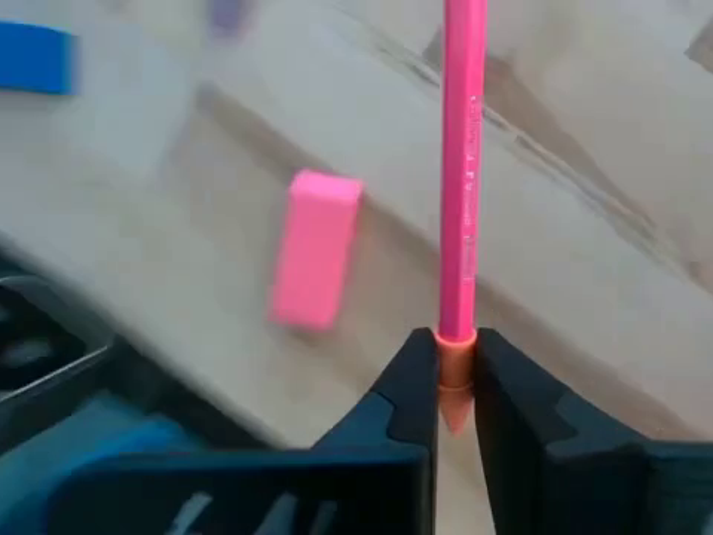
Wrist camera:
- Give the depth of the point at <80, 155> relative to the camera. (in centimeters) Roughly is fine.
= 18
- camera to the blue eraser at <3, 55> distance pls
(in centimeters) Roughly is fine.
= 18
- In this image, which is closer: the pink pencil at <459, 164> or the pink eraser at <314, 244>?
= pink pencil
- what depth is the point at <23, 385> at
(in centimeters) Roughly is fine.
= 15
- depth from camera for the point at <253, 153>
(in centimeters) Roughly is fine.
= 16
- Camera-to-point at <517, 311> range in centimeters? Roughly is fine.
= 15
- Estimate the camera's range to the point at <226, 271>. (in centimeters) Roughly is fine.
= 17
- Give the depth of the point at <220, 89> relative to the camera. (in centimeters) Roughly is fine.
= 16
